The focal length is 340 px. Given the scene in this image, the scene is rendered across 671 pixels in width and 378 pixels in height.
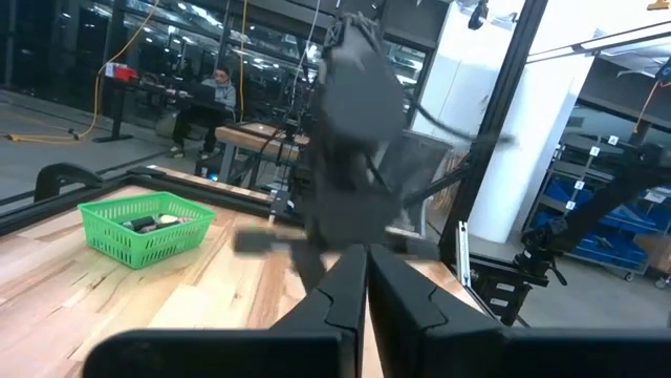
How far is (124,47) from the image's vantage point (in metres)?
3.63

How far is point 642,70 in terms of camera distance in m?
3.81

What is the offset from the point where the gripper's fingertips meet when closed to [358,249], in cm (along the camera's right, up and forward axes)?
(-0.4, 0.3, -1.3)

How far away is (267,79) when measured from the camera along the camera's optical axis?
12.285ft

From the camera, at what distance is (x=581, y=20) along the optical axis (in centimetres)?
331.0

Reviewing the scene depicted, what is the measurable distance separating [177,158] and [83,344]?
3745 mm

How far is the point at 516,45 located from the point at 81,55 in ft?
15.29

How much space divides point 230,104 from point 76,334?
3.57 m

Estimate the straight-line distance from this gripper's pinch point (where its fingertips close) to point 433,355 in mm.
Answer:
58

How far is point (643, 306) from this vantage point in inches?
138.14

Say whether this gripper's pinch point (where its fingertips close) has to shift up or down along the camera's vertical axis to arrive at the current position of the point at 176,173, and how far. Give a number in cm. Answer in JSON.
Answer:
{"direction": "up", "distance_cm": 6.6}

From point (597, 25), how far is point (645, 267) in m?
3.02

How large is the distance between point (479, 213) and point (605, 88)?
2.08 metres

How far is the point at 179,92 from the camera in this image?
3.56 m

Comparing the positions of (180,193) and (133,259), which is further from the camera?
(180,193)

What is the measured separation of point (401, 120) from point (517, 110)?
12.841 feet

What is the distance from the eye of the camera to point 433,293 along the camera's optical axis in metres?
0.07

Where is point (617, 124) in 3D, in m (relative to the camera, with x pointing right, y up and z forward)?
(3.239, 0.787, 3.890)

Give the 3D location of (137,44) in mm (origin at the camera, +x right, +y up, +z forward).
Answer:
(-2183, 1611, 3667)

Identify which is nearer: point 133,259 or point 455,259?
point 133,259

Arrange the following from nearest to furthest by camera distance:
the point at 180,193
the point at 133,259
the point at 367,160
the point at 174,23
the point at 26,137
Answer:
the point at 367,160, the point at 133,259, the point at 180,193, the point at 26,137, the point at 174,23

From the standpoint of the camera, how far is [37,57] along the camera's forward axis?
3783 mm

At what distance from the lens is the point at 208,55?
3.69m

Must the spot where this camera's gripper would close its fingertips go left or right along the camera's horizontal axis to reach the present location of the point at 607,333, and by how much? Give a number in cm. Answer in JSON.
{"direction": "right", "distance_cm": 1.8}

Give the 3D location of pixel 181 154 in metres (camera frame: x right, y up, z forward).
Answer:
(-1.744, 0.419, 3.783)

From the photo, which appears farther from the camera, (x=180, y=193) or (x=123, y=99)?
(x=123, y=99)

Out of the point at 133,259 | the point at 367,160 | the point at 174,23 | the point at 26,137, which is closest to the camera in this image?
the point at 367,160
